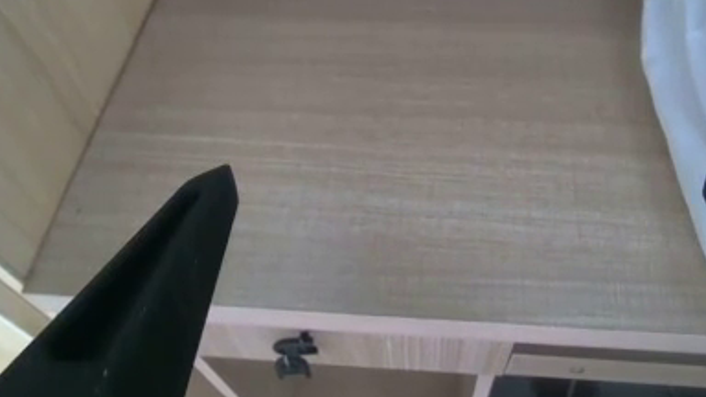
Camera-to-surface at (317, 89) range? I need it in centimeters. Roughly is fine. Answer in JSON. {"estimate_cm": 47}
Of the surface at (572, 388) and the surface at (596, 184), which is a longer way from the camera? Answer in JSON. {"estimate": "surface at (572, 388)"}
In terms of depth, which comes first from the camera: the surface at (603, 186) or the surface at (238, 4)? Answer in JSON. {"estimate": "surface at (603, 186)"}
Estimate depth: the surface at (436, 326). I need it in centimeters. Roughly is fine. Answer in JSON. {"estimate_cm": 36}
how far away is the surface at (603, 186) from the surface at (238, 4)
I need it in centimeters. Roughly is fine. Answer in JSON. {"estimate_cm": 33}
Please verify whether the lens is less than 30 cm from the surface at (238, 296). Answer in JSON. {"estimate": false}
